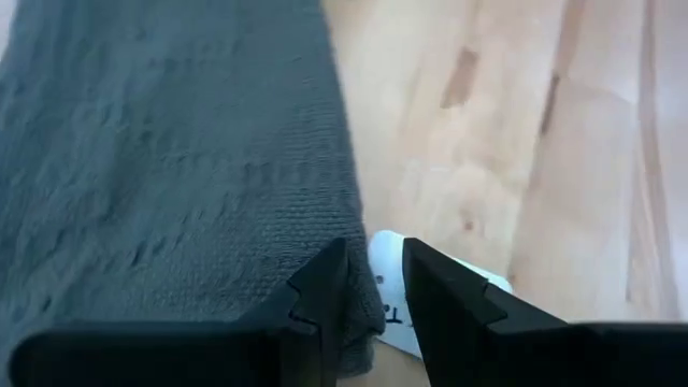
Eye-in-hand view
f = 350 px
Along the gripper's pointing direction, how far is the fingertip plane from the white label at 391,258? No need to be exact. Answer in a sentence.
Along the tool axis, the white label at 391,258 sits beyond the tool tip by 10 mm.
Sideways adjustment for the white label at 391,258? No need to be exact. Answer in a sentence.
The off-center distance of the white label at 391,258 from the gripper centerline is 5 mm to the right.
